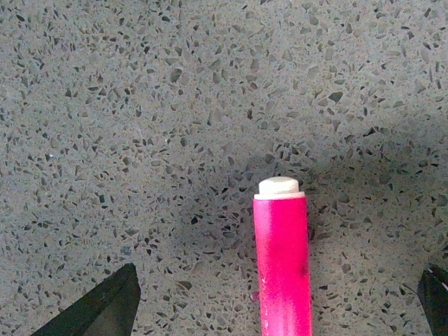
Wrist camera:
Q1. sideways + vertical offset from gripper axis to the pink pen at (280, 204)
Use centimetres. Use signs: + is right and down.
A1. 0.2, -2.1

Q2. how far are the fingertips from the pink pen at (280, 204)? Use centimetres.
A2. 2.1

